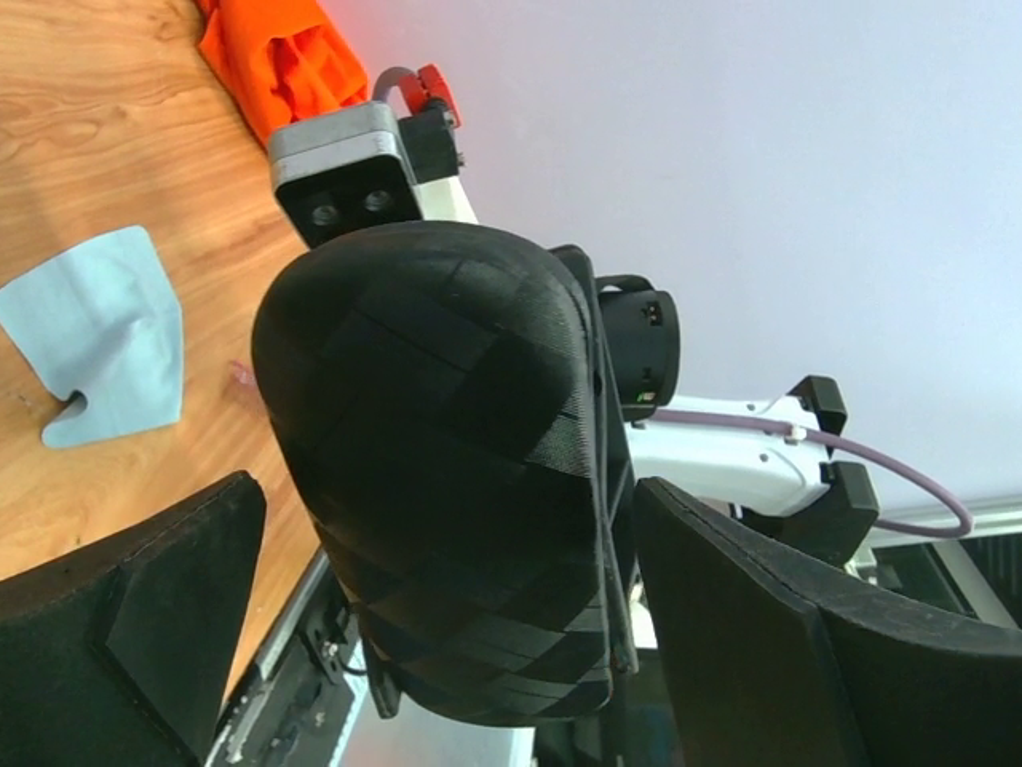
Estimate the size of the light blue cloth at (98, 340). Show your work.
True span ≈ 11.4 cm
Edge pixels: (65, 252), (134, 432)
Span in pixels = √((134 - 65)² + (432 - 252)²) = 193 px
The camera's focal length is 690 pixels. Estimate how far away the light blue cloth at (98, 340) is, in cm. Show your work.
Depth = focal length · true span / span in pixels = 690 · 11.4 / 193 = 40.8 cm
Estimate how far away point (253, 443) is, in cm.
54.1
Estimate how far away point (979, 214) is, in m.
0.674
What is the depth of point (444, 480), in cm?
11.9
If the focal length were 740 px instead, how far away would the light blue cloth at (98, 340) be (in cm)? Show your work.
Depth = focal length · true span / span in pixels = 740 · 11.4 / 193 = 43.7 cm
